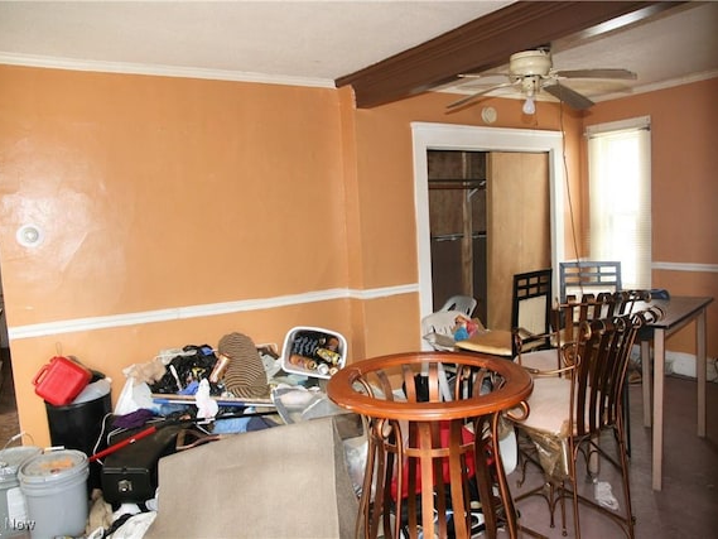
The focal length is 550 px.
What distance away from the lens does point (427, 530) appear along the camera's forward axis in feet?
4.35

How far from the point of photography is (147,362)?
3.30 metres

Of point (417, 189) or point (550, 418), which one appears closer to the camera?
point (550, 418)

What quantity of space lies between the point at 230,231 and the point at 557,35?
224cm

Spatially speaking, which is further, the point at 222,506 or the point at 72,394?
the point at 72,394

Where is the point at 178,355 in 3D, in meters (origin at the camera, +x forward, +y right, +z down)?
(3.35, -1.10, 0.52)

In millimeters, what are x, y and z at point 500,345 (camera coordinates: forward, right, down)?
(3179, 828, 443)

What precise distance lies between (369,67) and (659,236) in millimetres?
2993

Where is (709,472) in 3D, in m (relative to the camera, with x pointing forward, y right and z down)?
(2.90, 1.89, 1.09)

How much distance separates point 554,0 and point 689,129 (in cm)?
281

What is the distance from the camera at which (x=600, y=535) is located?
243 centimetres

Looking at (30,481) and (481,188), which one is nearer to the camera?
(30,481)

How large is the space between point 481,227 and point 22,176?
3.51m

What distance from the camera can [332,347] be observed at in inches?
146

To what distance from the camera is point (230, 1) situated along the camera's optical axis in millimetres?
2358

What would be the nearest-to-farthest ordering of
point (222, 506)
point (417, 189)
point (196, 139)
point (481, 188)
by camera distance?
point (222, 506), point (196, 139), point (417, 189), point (481, 188)

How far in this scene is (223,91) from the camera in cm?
352

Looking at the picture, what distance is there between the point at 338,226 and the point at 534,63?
1.79 metres

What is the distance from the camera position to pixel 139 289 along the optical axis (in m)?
3.33

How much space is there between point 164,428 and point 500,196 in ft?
11.0

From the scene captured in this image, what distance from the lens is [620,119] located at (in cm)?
492

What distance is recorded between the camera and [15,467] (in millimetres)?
2656

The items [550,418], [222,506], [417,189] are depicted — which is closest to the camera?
[222,506]
